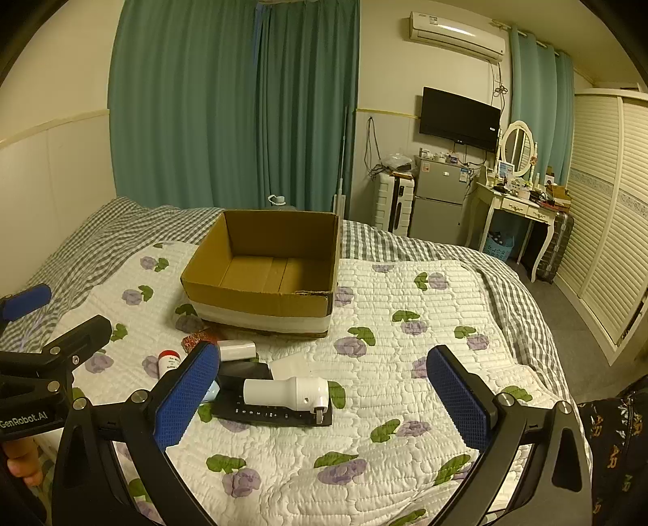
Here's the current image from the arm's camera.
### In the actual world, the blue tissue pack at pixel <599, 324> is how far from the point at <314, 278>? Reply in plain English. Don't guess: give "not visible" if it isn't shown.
not visible

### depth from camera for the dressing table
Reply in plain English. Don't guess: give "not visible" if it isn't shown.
Roughly 57.8 in from the viewpoint.

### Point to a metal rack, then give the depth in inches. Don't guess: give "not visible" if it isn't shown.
not visible

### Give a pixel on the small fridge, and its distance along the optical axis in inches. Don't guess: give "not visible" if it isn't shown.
<439, 198>, 66.8 in

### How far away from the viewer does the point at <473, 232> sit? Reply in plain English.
78.3 in or so.

